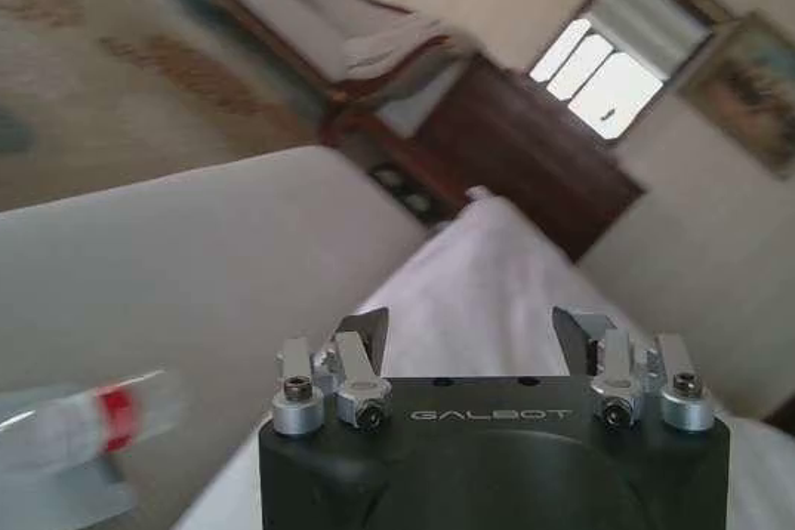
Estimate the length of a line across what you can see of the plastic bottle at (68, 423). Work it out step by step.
Real size ≈ 6.0 cm
Edge pixels: (60, 399), (83, 463)
Size in the image = √((83 − 60)² + (463 − 399)²) = 68 px
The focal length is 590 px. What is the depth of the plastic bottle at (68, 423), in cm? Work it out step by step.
Depth = focal length × real size ÷ size in the image = 590 × 6.0 ÷ 68 = 52.1 cm
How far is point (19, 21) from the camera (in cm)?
195.5
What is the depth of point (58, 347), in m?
0.622
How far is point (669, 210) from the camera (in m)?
3.491
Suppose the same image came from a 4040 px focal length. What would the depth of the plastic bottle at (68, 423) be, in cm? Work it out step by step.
Depth = focal length × real size ÷ size in the image = 4040 × 6.0 ÷ 68 = 356.5 cm
